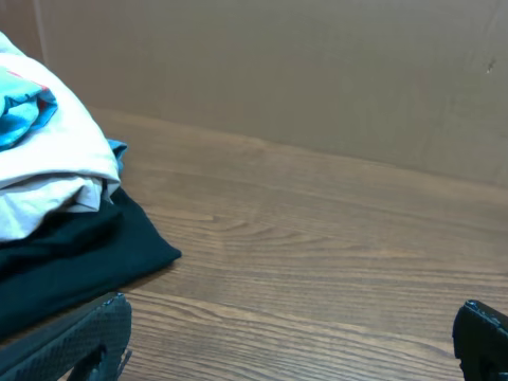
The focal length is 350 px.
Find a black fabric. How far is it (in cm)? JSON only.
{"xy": [32, 284], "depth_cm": 24.2}
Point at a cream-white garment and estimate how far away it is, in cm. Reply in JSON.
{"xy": [51, 175], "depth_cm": 24.8}
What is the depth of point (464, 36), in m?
0.525
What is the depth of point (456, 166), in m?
0.627
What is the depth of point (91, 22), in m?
0.537
